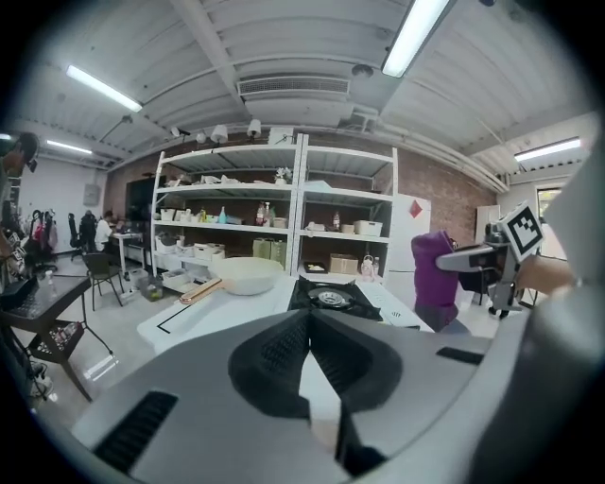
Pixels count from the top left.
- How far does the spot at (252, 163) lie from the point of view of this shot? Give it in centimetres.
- 169.0 cm.
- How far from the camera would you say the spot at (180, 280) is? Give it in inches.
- 61.4 in.
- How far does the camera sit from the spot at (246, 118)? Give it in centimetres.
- 177.0 cm.
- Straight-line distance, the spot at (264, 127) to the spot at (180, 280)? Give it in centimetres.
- 250.9 cm.
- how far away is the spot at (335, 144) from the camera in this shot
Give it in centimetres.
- 188.5 cm.
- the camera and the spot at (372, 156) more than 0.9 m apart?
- Yes.
